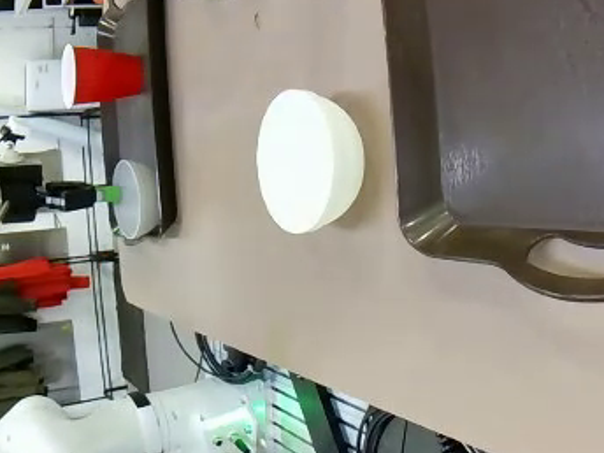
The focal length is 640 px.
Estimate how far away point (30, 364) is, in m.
4.423
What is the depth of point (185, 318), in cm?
90.3
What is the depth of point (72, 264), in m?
4.467
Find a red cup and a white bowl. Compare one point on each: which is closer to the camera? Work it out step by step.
Red cup: pixel (95, 74), depth ≈ 86.6 cm
White bowl: pixel (311, 144), depth ≈ 46.2 cm
Depths: 46.2 < 86.6
Closer: white bowl
